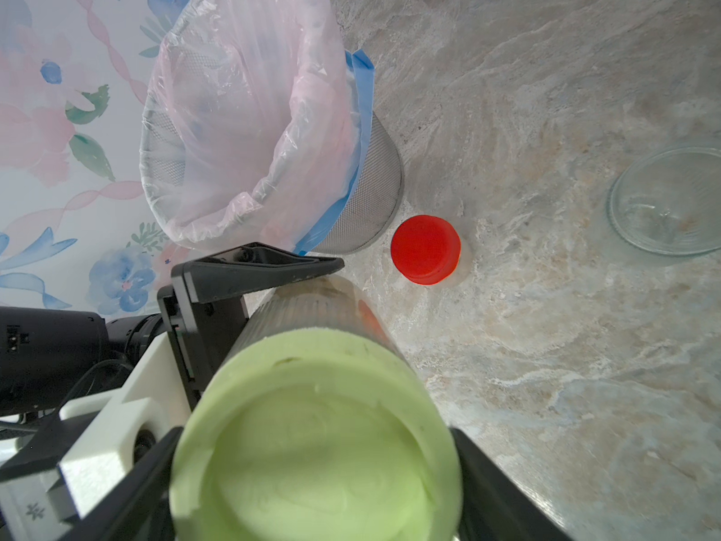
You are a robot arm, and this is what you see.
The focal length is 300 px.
Camera-wise, the spot at (x=450, y=245) or the spot at (x=377, y=25), which is closer? -> spot at (x=450, y=245)
I want to know how far the spot at (x=225, y=281) is from the spot at (x=76, y=351). Give it in centimetres. Digits only. -> 11.2
what is the distance from camera to the spot at (x=474, y=252) minus the distance to the spot at (x=225, y=281)
Give it in centimetres. Digits only. -> 28.9
Farther one, the spot at (x=244, y=50) or the spot at (x=76, y=351)? -> spot at (x=244, y=50)
how far is the spot at (x=450, y=245) from the spot at (x=179, y=166) in real life
Give it in centimetres. Digits only. -> 32.9
So how far is the spot at (x=474, y=252) from the spot at (x=377, y=25)? Give it in centimetres. Digits only. -> 41.1
the depth at the spot at (x=179, y=166)? Give it in centimetres. Digits only. -> 34.7
